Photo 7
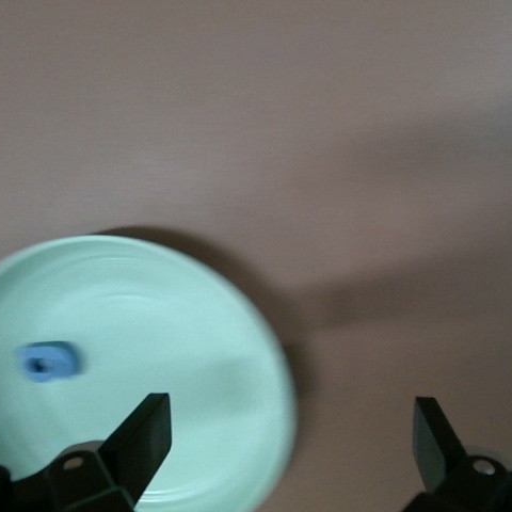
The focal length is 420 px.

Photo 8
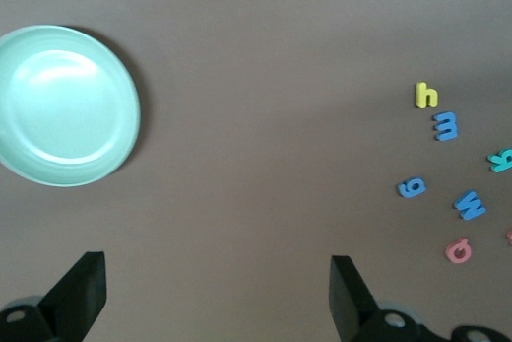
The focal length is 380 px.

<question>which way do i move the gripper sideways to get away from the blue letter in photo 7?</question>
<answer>right</answer>
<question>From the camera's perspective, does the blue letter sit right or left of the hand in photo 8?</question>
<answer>right</answer>
